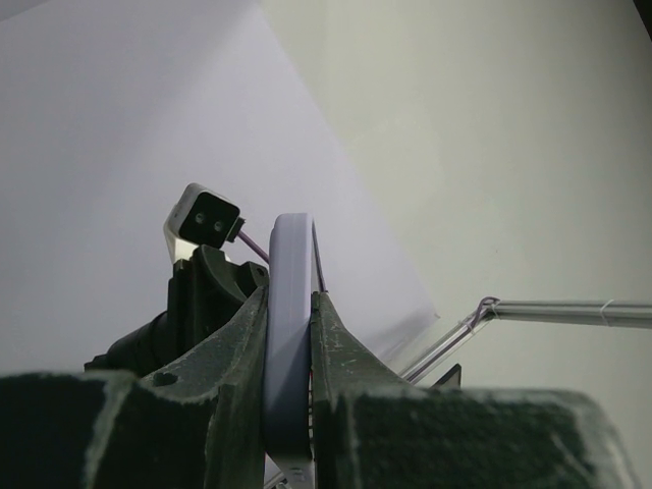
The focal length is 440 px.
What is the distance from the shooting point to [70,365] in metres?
0.774

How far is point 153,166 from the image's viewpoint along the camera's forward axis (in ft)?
2.821

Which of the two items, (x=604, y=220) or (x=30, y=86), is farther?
(x=604, y=220)

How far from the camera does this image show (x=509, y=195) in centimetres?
120.8

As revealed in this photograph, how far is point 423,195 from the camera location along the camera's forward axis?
1110mm

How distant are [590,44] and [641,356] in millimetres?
948

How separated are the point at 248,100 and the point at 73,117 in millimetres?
343

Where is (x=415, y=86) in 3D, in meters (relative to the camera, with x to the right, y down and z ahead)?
(0.226, -0.403, 1.126)

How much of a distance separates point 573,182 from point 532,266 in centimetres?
29.1

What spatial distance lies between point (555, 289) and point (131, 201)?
1.114 meters

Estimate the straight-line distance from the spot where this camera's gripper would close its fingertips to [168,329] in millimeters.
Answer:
180

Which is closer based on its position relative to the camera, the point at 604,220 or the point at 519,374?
the point at 519,374

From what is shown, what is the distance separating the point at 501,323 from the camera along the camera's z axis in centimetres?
115.3

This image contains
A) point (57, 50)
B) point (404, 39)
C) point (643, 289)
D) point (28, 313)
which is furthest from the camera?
point (643, 289)

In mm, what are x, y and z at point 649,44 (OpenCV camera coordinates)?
(1048, -649, 1450)

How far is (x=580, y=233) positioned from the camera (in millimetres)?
1286

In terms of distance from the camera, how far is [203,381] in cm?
7.3

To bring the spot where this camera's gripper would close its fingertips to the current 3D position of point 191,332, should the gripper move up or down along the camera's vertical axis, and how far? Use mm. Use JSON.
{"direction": "down", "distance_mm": 40}

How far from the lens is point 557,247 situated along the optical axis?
49.37 inches

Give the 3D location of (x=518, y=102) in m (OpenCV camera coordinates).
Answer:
(0.535, -0.396, 1.240)

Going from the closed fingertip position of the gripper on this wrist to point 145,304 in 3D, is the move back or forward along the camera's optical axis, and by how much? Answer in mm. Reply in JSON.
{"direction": "forward", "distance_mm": 678}

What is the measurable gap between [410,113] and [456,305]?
1.631ft

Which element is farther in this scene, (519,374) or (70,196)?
(519,374)

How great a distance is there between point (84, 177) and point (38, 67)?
0.226 meters

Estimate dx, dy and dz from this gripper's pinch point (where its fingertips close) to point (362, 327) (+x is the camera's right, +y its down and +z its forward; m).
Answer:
(0.092, 0.168, 0.843)

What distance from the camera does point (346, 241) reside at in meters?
0.996

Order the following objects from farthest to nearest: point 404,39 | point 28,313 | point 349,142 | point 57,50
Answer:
point 404,39 > point 349,142 > point 57,50 > point 28,313
